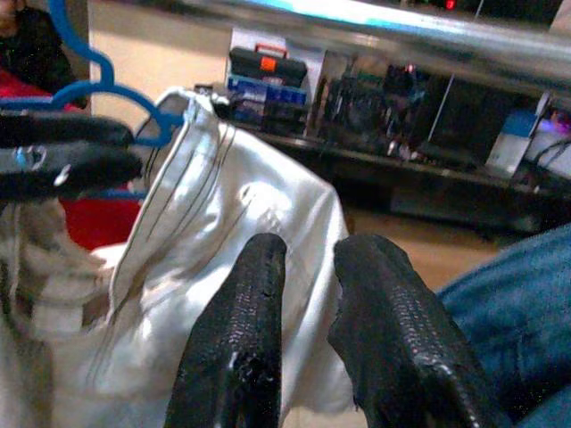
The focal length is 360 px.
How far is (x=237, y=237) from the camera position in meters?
0.230

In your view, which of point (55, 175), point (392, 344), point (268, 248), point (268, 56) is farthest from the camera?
point (268, 56)

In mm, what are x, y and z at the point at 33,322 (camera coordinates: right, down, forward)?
(-152, 69, 218)

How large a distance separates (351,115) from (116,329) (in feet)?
3.057

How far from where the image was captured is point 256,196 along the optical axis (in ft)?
0.832

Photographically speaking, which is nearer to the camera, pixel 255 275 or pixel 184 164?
pixel 255 275

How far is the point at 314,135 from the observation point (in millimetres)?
930

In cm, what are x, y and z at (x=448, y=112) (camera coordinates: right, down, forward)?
(37.9, -22.3, 84.8)

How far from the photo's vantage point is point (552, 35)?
0.118 m

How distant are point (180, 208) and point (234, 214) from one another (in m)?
0.035

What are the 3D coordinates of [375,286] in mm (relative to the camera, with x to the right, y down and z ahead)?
(18, 16, 74)

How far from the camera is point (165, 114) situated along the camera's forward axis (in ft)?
0.764

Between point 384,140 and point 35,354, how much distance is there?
34.40 inches

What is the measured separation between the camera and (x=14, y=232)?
7.79 inches

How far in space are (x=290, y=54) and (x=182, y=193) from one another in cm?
116.5

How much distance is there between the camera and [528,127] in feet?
3.117

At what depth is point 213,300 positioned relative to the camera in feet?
0.231

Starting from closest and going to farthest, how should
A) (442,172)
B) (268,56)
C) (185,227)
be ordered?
(185,227), (442,172), (268,56)

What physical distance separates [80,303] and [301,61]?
3.857 ft

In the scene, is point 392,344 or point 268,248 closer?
point 392,344

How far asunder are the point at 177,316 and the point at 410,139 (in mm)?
803

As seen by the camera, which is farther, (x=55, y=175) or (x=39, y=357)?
(x=39, y=357)

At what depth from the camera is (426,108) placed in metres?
0.859
